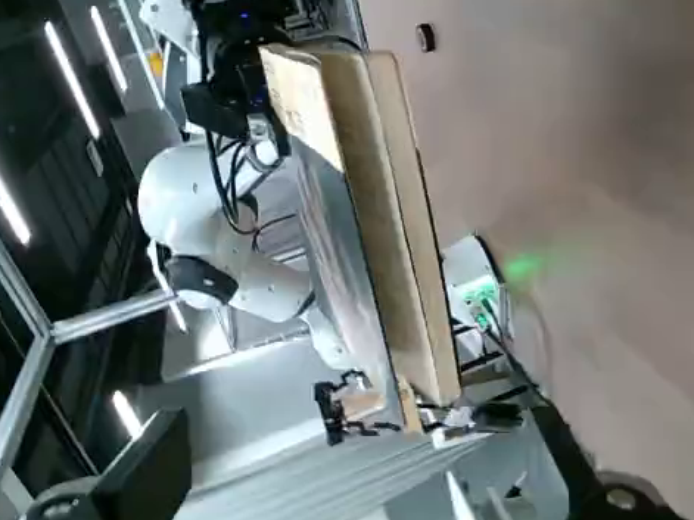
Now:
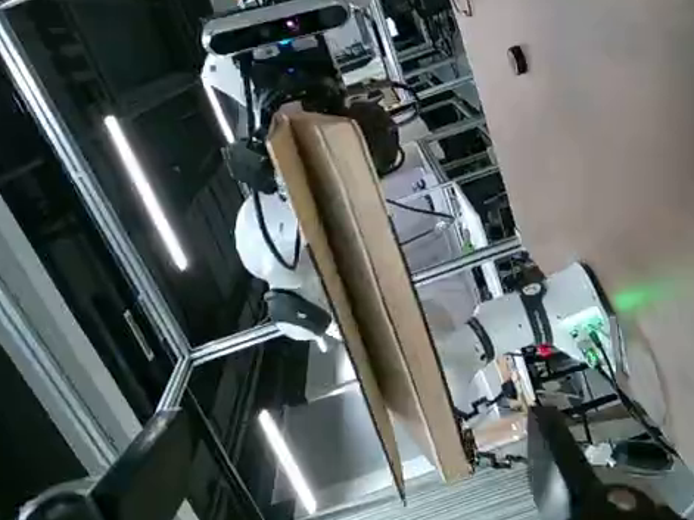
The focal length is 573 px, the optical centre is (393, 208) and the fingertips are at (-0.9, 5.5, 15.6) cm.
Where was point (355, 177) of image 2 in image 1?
[389, 108]
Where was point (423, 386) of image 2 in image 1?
[431, 319]
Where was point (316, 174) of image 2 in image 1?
[342, 105]
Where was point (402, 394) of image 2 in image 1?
[408, 330]
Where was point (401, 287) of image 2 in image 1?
[422, 222]
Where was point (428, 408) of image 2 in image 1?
[432, 339]
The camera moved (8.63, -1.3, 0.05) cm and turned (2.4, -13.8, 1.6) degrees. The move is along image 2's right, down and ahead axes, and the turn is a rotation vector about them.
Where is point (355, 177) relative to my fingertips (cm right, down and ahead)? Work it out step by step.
In image 1: (389, 108)
Lens distortion: small
Corrected for the turn = (389, 108) rotated by (-2.4, 13.8, -1.6) degrees = (527, 128)
Shift in x = 527 - 355 = 172 px
Pixels from centre = 527 - 393 = 134 px
Depth = (focal length * move right - pixels from centre * move ahead) / shift = (573 * 8.63 - 134 * 0.05) / 172 = (4944.99 - 6.7) / 172 = 4938.29 / 172 = 28.7 cm
Right of the camera = (x - centre x) * depth / focal length = (355 - 393) * 28.7 / 573 = -1.9 cm
Down from the camera = (y - centre y) * depth / focal length = (177 - 208) * 28.7 / 573 = -1.6 cm
Offset = (right, down, depth) - fingertips = (-1.9, -1.6, 28.7) - (-0.9, 5.5, 15.6) = (-1.0, -7.1, 13.1) cm
Between the fingers? no
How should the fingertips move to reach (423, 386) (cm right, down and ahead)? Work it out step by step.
In image 1: (431, 319)
Lens distortion: small
Corrected for the turn = (431, 319) rotated by (-2.4, 13.8, -1.6) degrees = (579, 347)
Shift in x = 579 - 423 = 156 px
Pixels from centre = 579 - 393 = 186 px
Depth = (focal length * move right - pixels from centre * move ahead) / shift = (573 * 8.63 - 186 * 0.05) / 156 = (4944.99 - 9.3) / 156 = 4935.69 / 156 = 31.6 cm
Right of the camera = (x - centre x) * depth / focal length = (423 - 393) * 31.6 / 573 = 1.7 cm
Down from the camera = (y - centre y) * depth / focal length = (386 - 208) * 31.6 / 573 = 9.8 cm
Offset = (right, down, depth) - fingertips = (1.7, 9.8, 31.6) - (-0.9, 5.5, 15.6) = (2.6, 4.3, 16.0) cm
Between the fingers? no
